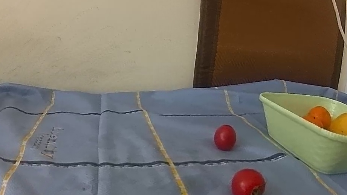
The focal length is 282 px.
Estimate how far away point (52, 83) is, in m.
0.503
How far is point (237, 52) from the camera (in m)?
0.501
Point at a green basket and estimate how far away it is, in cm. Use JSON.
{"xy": [319, 152], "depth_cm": 26.2}
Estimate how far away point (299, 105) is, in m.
0.395
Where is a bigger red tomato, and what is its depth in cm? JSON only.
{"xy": [247, 184], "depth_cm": 21.8}
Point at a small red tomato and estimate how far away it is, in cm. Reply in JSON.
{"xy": [225, 137], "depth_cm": 31.3}
